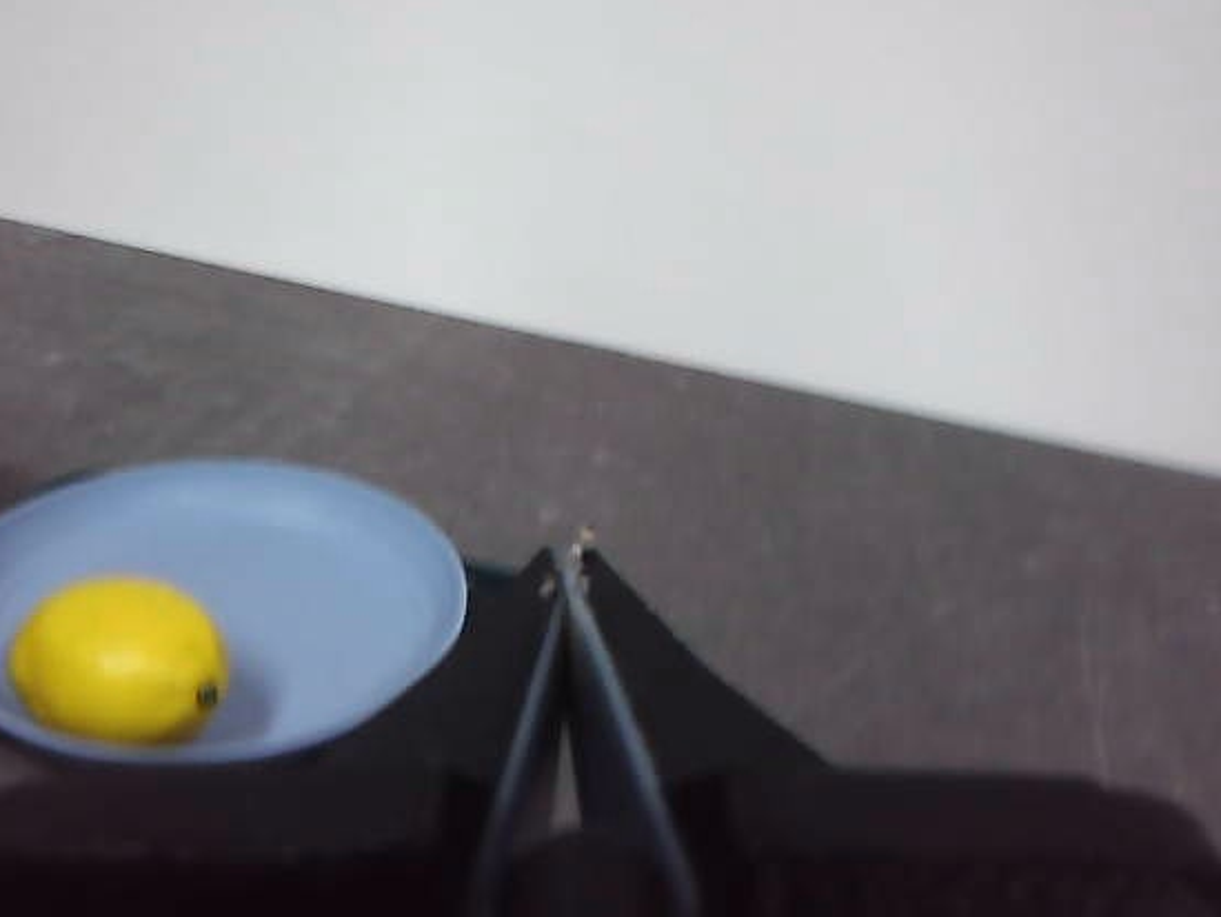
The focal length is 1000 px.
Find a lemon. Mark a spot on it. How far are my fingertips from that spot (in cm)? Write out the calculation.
Where the fingertips would meet: pixel (574, 621), depth ≈ 12.3 cm
Lemon: pixel (118, 662), depth ≈ 32.3 cm
Forward = object depth - fingertip depth = 32.3 - 12.3 = 20.0 cm
Right of the fingertips ≈ -14.5 cm
Down from the fingertips ≈ 6.1 cm
Distance = √(forward² + right² + down²) = √(20.0² + (-14.5)² + 6.1²) = 25.4 cm
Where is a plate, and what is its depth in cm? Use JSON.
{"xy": [369, 562], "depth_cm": 46.1}
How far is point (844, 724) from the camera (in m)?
0.433
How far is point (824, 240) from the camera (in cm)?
75.3
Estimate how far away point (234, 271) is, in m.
0.837
